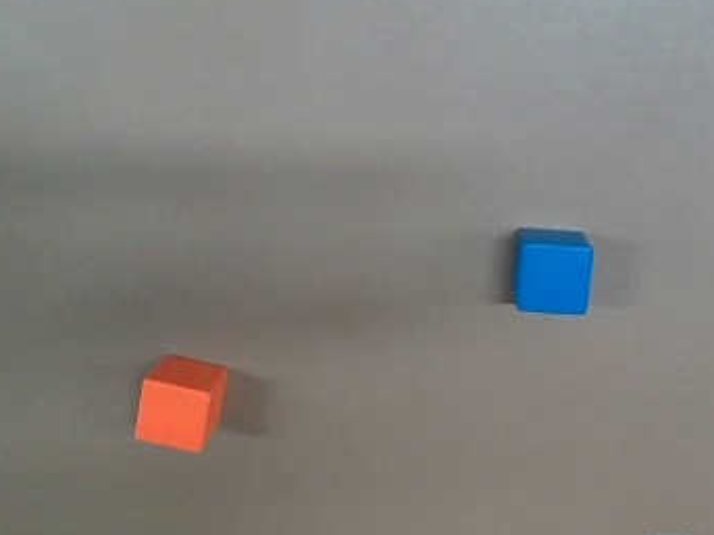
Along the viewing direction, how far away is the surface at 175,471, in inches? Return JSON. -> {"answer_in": 26.5}
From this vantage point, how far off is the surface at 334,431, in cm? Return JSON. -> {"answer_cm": 64.6}
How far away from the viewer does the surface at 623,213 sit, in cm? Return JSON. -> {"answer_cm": 56.9}
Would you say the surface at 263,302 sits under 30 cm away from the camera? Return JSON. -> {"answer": false}
